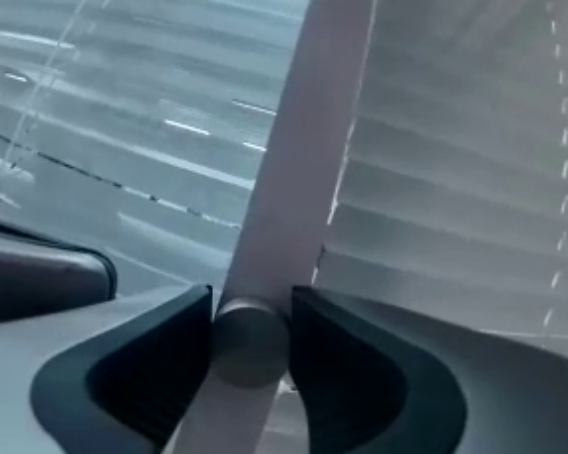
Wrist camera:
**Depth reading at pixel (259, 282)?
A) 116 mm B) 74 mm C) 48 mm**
A

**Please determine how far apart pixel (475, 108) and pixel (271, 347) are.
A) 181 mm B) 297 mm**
A

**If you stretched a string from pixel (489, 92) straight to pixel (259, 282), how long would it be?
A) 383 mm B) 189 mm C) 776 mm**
B

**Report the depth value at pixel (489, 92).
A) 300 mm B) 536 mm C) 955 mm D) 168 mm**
D

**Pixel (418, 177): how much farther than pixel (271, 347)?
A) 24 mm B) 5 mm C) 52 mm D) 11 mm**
C

